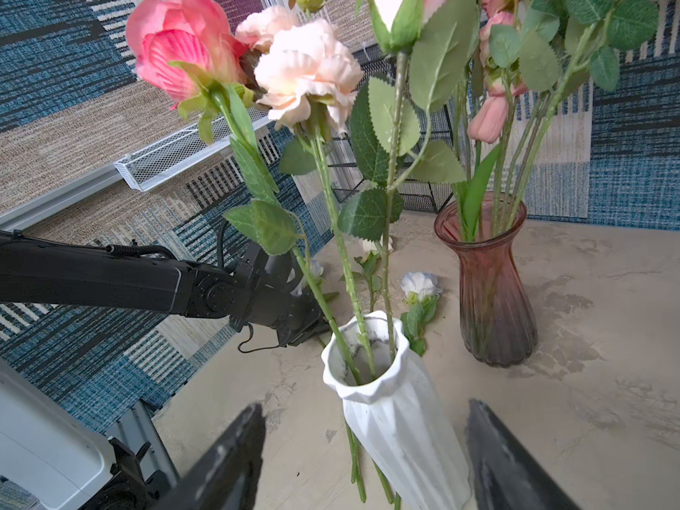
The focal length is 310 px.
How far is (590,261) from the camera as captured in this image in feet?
1.572

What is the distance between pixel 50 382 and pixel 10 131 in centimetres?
40.9

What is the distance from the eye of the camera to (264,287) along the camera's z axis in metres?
0.448

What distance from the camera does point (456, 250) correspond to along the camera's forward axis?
324mm

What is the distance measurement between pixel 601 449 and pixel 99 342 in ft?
2.710

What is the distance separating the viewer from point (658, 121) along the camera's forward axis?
41.9 centimetres

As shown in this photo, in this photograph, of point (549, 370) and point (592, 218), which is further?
point (592, 218)

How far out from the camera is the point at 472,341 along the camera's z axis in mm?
418

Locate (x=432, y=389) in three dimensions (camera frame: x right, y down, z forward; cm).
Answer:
(7.8, 10.5, 25.2)

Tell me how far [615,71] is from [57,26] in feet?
2.566

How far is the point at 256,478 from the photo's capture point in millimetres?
93

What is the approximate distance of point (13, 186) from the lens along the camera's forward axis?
0.543m

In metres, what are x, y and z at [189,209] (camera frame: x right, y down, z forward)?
(-0.332, -0.097, 0.718)

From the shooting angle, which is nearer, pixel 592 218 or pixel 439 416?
pixel 439 416

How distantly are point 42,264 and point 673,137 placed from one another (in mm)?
797

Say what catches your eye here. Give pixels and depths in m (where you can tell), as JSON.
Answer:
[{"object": "dark red glass vase", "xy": [494, 287]}, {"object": "white ribbed vase", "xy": [402, 433], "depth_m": 0.231}]

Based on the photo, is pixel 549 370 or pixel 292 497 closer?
pixel 549 370

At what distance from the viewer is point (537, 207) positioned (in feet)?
2.025
